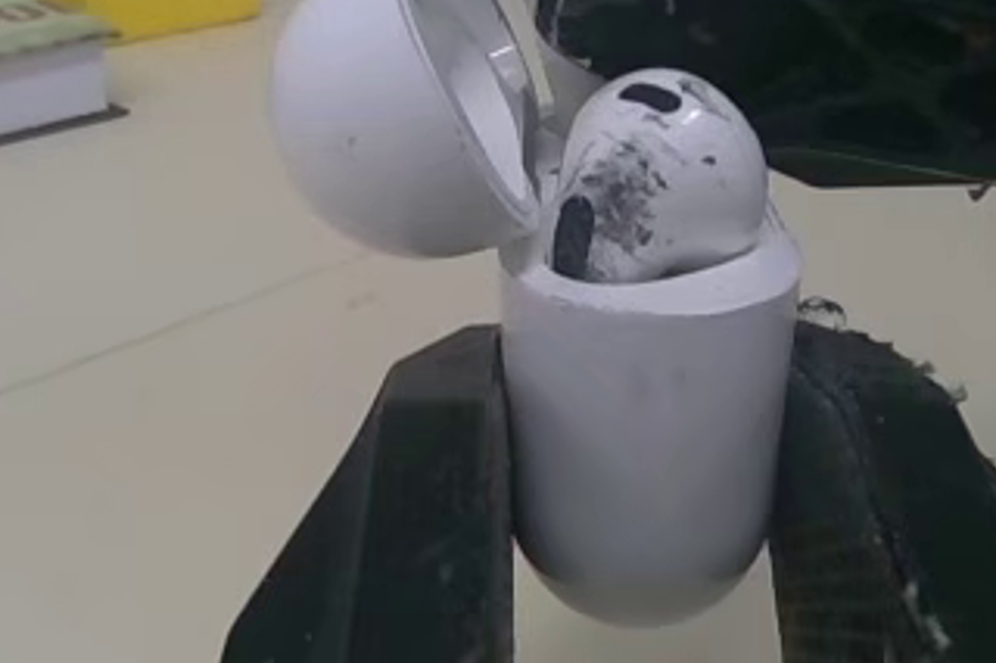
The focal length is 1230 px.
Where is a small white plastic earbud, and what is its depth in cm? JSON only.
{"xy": [664, 188], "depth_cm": 7.7}
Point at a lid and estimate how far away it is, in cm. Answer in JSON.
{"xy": [399, 76], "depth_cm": 7.4}
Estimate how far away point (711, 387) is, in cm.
7.7
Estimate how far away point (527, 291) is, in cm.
7.9
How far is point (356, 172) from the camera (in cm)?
7.6
